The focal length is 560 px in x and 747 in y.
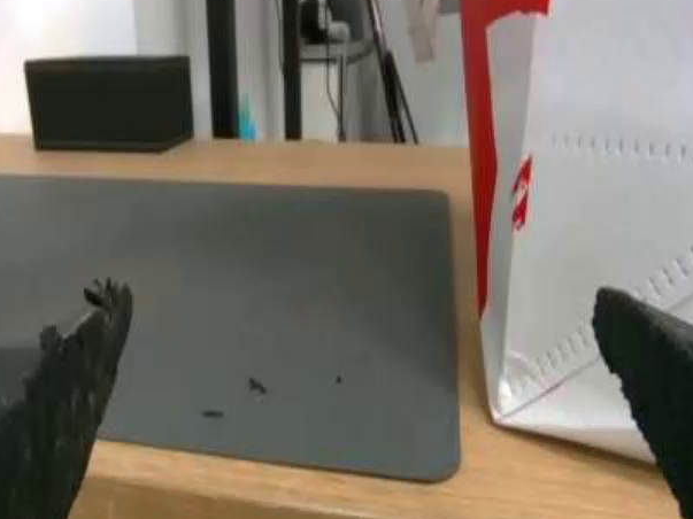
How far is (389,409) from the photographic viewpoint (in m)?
0.280

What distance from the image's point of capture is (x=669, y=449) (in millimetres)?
104

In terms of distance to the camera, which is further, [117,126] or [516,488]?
[117,126]

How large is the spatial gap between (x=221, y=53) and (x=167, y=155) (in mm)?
273

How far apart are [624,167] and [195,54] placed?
3.235 ft

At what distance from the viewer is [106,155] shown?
77.8 cm

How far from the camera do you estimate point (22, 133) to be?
0.928 meters

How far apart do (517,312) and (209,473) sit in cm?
14.5

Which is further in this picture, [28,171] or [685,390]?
[28,171]

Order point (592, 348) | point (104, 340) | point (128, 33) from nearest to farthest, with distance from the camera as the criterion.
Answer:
point (104, 340) → point (592, 348) → point (128, 33)

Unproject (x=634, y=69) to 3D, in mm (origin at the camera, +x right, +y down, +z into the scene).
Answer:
(104, -51, 209)

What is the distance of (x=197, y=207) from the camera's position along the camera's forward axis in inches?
22.18

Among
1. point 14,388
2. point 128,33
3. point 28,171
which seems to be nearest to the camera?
point 14,388

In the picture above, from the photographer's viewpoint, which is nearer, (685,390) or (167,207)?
(685,390)

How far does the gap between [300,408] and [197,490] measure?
0.064 m

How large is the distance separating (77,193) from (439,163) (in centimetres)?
44.4

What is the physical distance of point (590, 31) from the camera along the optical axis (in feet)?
0.702

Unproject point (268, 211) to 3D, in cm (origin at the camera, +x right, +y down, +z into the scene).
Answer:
(-7.8, -3.5, 55.7)

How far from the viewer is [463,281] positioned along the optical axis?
412 millimetres

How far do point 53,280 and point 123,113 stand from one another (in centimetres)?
41.1

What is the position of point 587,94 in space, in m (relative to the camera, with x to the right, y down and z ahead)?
(0.091, -0.046, 0.218)

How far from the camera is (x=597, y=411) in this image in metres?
0.237

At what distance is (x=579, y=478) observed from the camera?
24.1 centimetres
